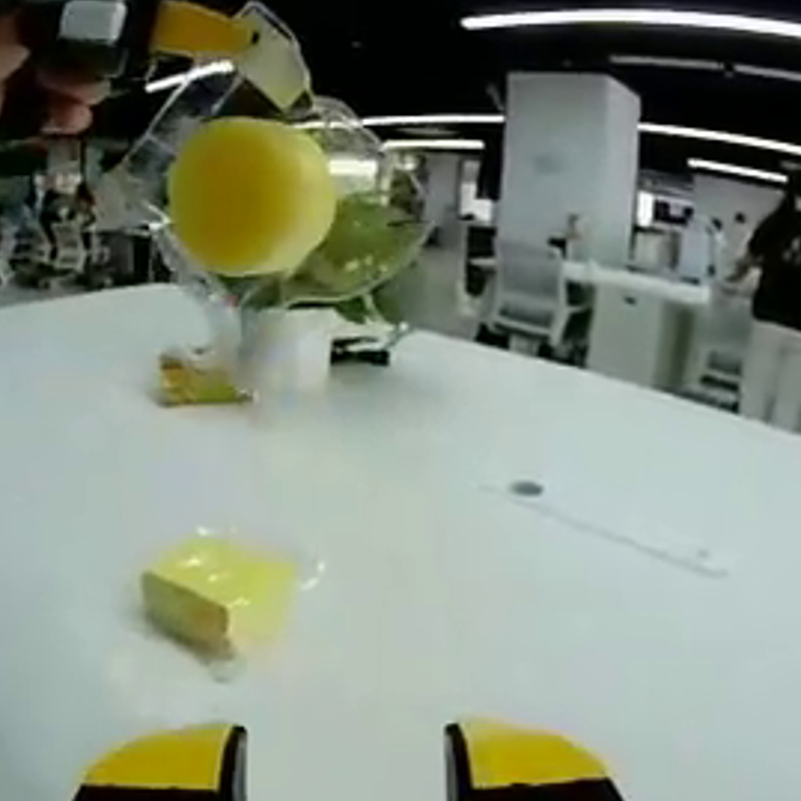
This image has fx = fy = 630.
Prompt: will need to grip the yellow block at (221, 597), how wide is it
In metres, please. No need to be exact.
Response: 0.10 m

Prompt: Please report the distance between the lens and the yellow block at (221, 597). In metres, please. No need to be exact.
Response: 0.40 m

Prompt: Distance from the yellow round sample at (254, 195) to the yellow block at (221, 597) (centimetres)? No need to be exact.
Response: 26 cm

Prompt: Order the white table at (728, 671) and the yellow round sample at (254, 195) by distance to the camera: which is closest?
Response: the yellow round sample

